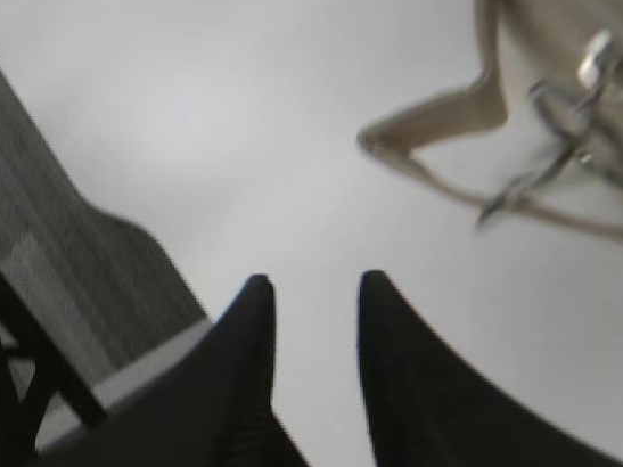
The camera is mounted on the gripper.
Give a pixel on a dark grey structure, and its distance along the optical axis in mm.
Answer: 46,246, 1167 millimetres
